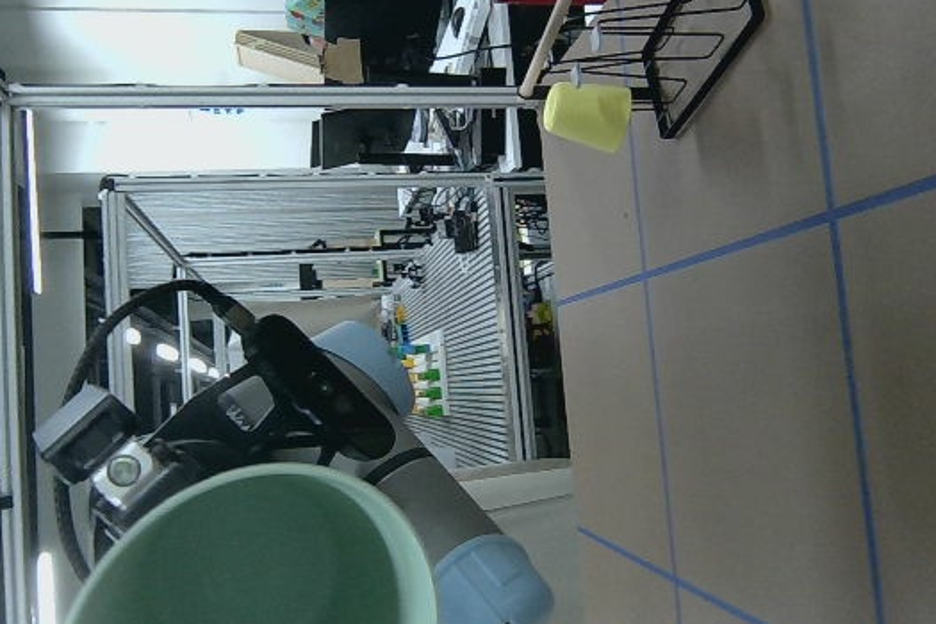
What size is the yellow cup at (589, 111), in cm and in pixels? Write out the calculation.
Actual span ~ 9.4 cm
Edges: (548, 100), (628, 123)
Span in pixels = sqrt((628 - 548)**2 + (123 - 100)**2) = 83 px
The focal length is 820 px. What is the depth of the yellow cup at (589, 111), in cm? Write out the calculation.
Distance from the camera = focal length * actual span / span in pixels = 820 * 9.4 / 83 = 92.9 cm
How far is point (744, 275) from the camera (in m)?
0.858
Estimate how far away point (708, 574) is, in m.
0.977
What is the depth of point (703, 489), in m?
0.980
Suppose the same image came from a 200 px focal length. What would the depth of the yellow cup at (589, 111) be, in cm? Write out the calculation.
Distance from the camera = focal length * actual span / span in pixels = 200 * 9.4 / 83 = 22.7 cm
